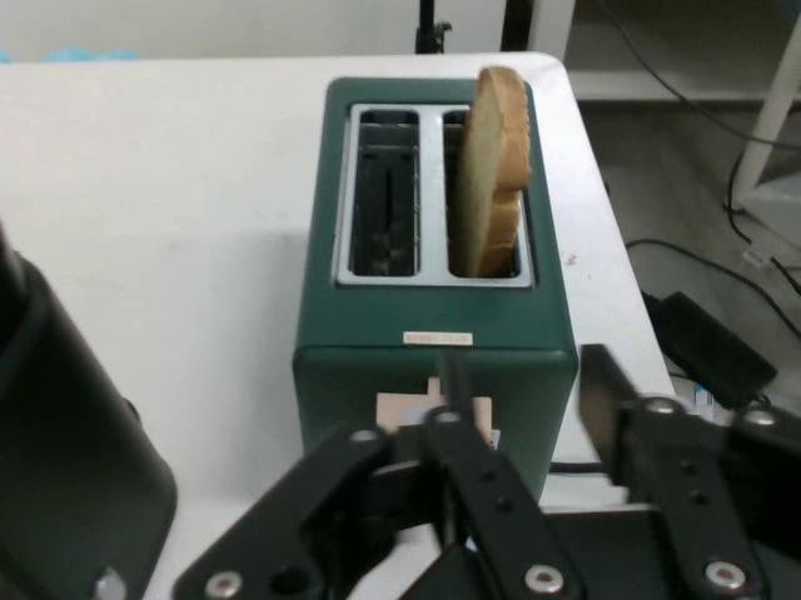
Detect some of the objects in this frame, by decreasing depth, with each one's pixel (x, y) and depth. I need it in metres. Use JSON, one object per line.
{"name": "black power adapter", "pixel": [735, 374], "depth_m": 1.106}
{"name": "bread slice", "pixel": [494, 169], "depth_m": 0.355}
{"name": "green toaster", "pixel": [382, 299], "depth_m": 0.342}

